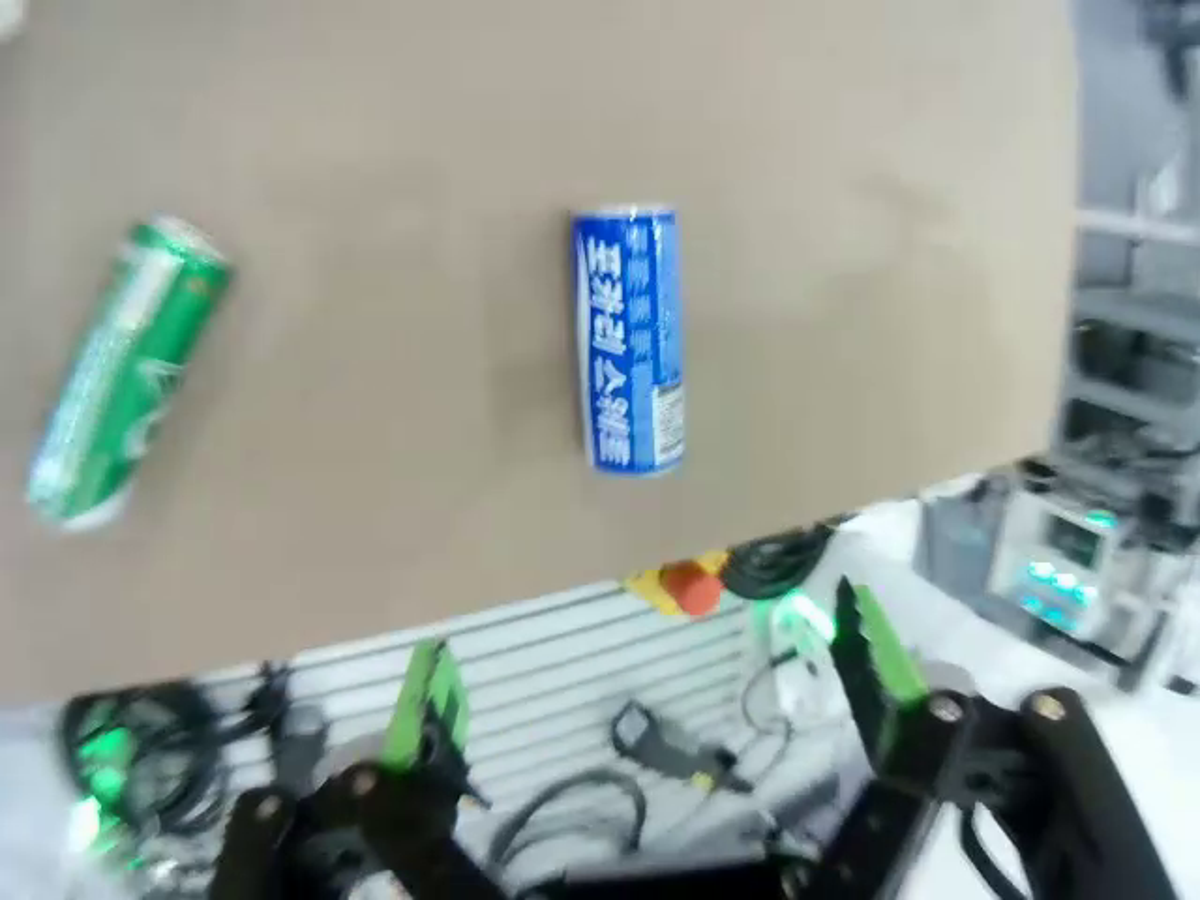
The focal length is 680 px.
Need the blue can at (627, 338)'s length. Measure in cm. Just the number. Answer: 12.9
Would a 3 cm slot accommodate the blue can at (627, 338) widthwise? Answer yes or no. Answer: No.
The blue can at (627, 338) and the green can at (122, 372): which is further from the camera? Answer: blue can
